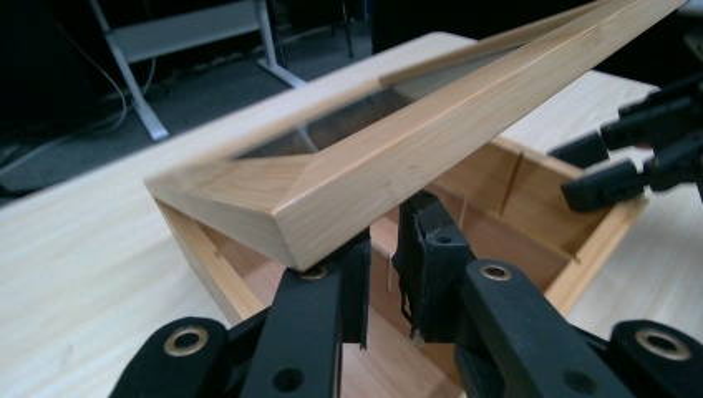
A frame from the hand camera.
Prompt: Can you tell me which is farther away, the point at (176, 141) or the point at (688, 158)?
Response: Farther: the point at (176, 141)

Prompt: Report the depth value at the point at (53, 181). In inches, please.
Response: Estimated at 56.9 in.

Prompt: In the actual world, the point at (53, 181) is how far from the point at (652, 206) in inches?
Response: Roughly 73.2 in.

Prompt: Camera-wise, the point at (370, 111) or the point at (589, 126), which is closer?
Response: The point at (370, 111).

